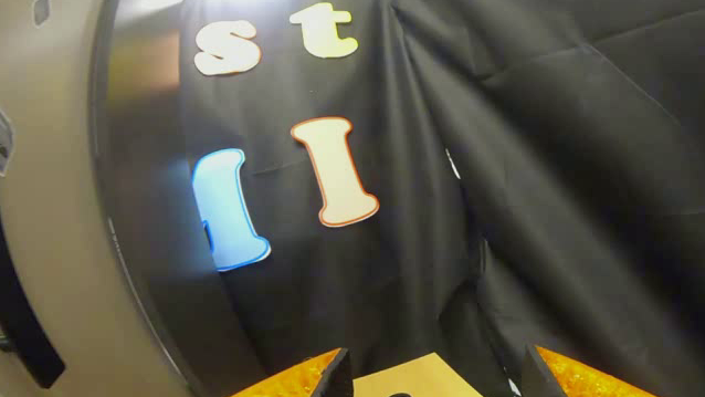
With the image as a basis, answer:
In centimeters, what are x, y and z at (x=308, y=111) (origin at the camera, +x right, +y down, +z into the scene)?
(-12.1, -25.5, 89.4)

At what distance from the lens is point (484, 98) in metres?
0.77

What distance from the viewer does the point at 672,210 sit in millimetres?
381

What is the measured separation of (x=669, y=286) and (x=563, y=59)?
1.704ft

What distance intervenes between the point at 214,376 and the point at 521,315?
70.3 cm

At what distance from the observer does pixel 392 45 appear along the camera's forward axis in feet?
3.41

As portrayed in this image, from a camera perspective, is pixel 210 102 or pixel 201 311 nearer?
pixel 201 311

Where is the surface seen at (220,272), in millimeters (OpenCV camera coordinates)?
(-291, 174, 710)

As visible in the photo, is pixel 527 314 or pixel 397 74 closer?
pixel 527 314

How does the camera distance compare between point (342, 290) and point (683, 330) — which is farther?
point (342, 290)

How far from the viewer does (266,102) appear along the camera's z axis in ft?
2.81

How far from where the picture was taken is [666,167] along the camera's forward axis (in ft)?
1.26

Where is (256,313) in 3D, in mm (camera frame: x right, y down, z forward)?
(-223, 282, 729)

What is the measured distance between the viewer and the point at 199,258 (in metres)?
0.50

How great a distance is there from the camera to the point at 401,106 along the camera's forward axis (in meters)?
0.98

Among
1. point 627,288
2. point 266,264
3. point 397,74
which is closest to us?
point 627,288

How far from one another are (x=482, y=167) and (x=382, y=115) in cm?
34.6

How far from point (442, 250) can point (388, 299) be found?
20.1 cm

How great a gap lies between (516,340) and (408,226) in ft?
1.43

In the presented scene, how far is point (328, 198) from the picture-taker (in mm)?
840

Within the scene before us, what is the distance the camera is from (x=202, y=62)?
80.4 centimetres

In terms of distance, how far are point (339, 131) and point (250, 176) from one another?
27.0 cm

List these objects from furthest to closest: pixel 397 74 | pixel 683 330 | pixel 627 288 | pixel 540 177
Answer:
pixel 397 74
pixel 540 177
pixel 627 288
pixel 683 330
